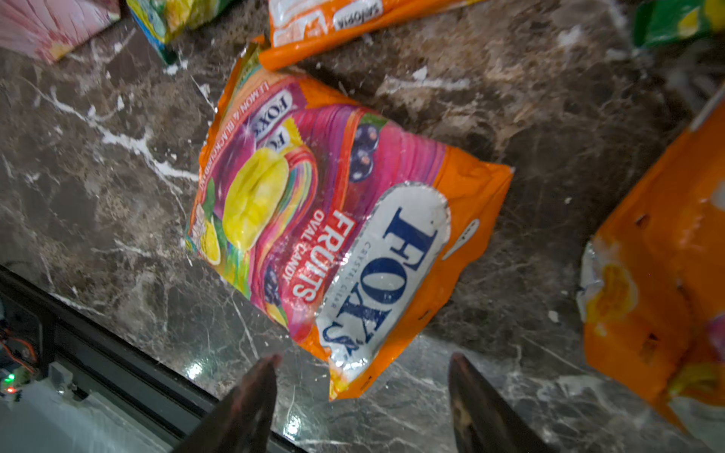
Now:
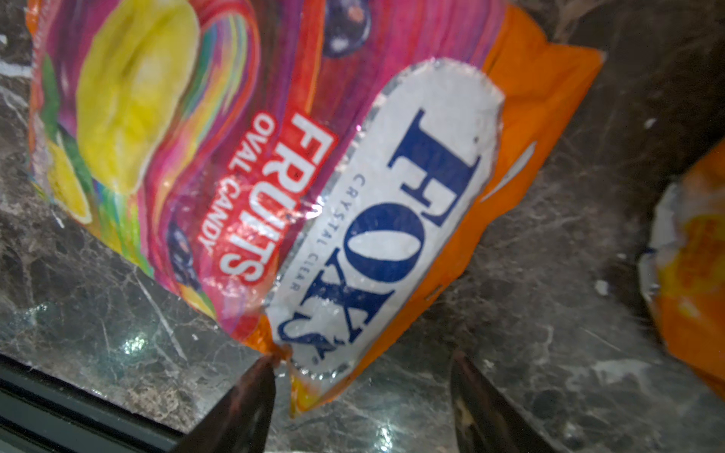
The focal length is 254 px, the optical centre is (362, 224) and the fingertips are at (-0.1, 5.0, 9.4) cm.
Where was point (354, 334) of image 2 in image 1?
[368, 337]
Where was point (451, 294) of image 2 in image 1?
[442, 318]
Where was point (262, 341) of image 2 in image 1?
[312, 344]
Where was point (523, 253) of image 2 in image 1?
[491, 289]
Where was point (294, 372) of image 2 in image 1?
[332, 365]
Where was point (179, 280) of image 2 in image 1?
[267, 300]
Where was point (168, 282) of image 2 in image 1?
[259, 302]
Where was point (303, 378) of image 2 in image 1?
[337, 370]
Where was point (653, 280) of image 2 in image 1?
[584, 311]
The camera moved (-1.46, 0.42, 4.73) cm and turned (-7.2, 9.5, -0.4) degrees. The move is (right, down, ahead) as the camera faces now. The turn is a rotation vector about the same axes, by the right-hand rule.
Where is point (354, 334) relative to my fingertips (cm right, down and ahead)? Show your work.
Match in image 1: (368, 337)
Lens distortion: small, but non-square pixels can throw off triangulation
Depth ≈ 7.2 cm
Right of the camera ≈ -0.2 cm
Down from the camera ≈ 2.9 cm
Offset = (right, down, depth) − fingertips = (-0.2, 2.9, 7.2) − (-0.1, 5.0, 9.4) = (-0.1, -2.1, -2.2) cm
If I closed now, would that point be between the fingertips? no
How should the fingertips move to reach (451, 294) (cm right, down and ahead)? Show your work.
Match in image 1: (442, 318)
Lens distortion: small
Corrected for the turn = (442, 318) rotated by (7.2, -9.5, 0.4) degrees = (395, 281)
Disparity in x = 395 − 451 = -56 px
Pixels from centre = 395 − 362 = 33 px
Depth = (focal length × move right − pixels from centre × move ahead) ÷ disparity = (254 × (-1.46) − 33 × 4.73) ÷ (-56) = (-370.84 − 156.09) ÷ (-56) = -526.93 ÷ (-56) = 9.4 cm
Right of the camera ≈ 3.3 cm
Down from the camera ≈ 2.4 cm
Offset = (right, down, depth) − fingertips = (3.3, 2.4, 9.4) − (-0.1, 5.0, 9.4) = (3.4, -2.6, 0.0) cm
If I closed now, would that point be between the fingertips? no
